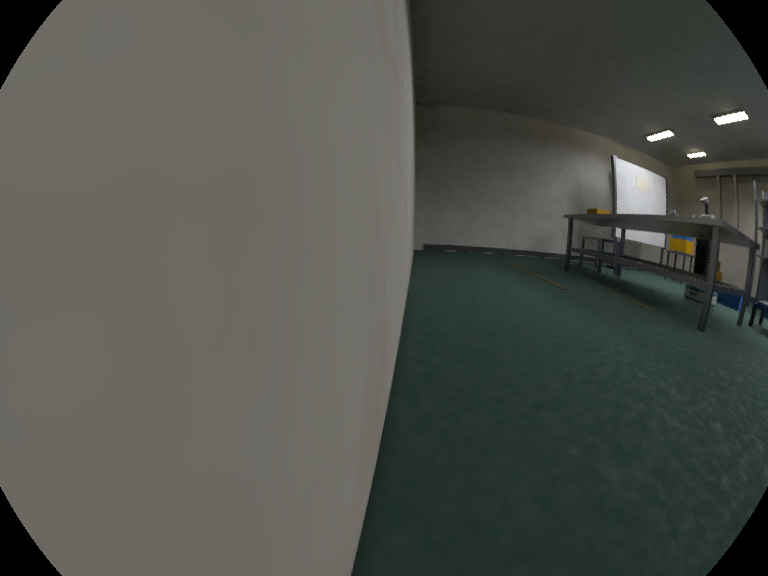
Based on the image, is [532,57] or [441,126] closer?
[532,57]

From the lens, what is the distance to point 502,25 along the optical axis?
1884mm

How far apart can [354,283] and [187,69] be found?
0.745 feet

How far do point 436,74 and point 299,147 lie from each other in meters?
5.159

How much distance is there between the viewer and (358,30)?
0.579 ft

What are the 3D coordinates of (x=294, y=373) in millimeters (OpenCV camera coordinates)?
(-47, 45, 127)

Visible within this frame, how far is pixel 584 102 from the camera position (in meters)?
3.126

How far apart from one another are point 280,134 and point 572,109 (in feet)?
21.384

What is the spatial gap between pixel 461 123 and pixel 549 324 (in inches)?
207.72

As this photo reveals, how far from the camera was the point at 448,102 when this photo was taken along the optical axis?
181.94 inches

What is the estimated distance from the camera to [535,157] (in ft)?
15.576

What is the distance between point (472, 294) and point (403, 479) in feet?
5.490

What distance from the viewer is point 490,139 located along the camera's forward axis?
4815mm

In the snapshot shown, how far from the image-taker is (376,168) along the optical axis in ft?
1.137

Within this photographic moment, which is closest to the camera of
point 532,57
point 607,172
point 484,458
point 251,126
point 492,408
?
point 251,126

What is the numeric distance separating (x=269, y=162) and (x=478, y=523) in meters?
0.592

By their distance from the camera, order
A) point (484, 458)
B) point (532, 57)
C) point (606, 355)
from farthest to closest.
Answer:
point (532, 57), point (606, 355), point (484, 458)

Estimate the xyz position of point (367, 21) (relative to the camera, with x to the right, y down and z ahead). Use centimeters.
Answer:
(-2.1, -33.3, 20.3)

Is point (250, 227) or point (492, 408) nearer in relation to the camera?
point (250, 227)

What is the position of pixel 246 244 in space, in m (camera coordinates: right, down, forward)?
(-0.049, -0.016, 0.084)

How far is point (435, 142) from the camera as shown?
5010 millimetres

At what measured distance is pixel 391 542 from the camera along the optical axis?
0.302 meters

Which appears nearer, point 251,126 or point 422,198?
point 251,126
